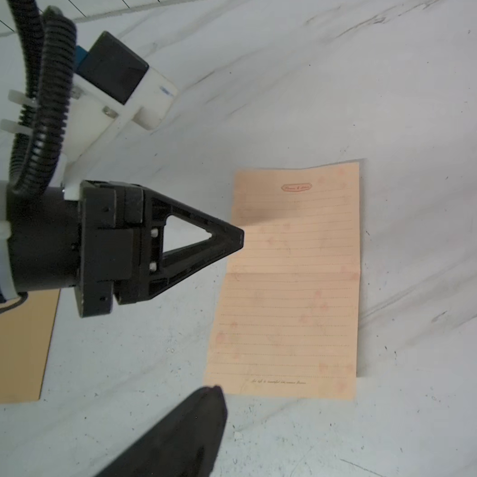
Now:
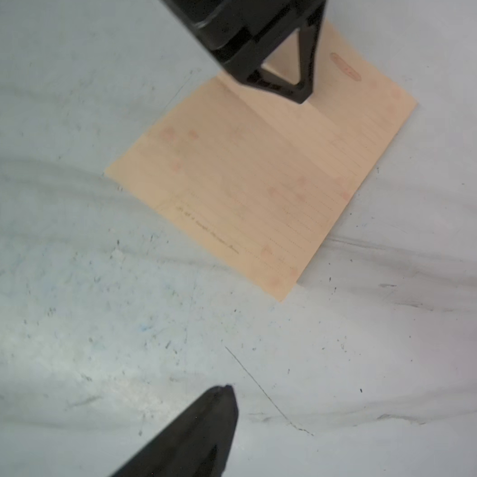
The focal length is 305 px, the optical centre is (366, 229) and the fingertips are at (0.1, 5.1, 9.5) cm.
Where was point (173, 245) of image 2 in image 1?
[265, 404]
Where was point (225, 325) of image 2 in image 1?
[330, 441]
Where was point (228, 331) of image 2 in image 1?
[335, 445]
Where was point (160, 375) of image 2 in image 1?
out of view
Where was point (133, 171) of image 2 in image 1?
[216, 377]
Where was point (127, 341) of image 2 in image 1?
out of view
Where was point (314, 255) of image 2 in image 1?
[358, 342]
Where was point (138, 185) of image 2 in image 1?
[223, 384]
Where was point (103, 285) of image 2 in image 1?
[240, 463]
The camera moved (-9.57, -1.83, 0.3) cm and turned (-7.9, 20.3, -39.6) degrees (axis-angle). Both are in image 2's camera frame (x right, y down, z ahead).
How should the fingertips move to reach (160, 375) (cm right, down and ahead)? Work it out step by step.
Match in image 1: out of view, so can't triangulate
Depth ≈ 21.2 cm
Right of the camera ≈ -14.4 cm
Down from the camera ≈ 9.5 cm
From the fingertips = (right, down, depth) - fingertips = (-14.4, 9.5, 21.2) - (0.1, 5.1, 9.5) = (-14.5, 4.4, 11.7) cm
Between the fingers? no
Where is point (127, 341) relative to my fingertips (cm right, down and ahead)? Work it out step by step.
Match in image 1: out of view, so can't triangulate
Depth ≈ 20.8 cm
Right of the camera ≈ -16.4 cm
Down from the camera ≈ 7.1 cm
From the fingertips = (right, down, depth) - fingertips = (-16.4, 7.1, 20.8) - (0.1, 5.1, 9.5) = (-16.5, 2.0, 11.3) cm
Between the fingers? no
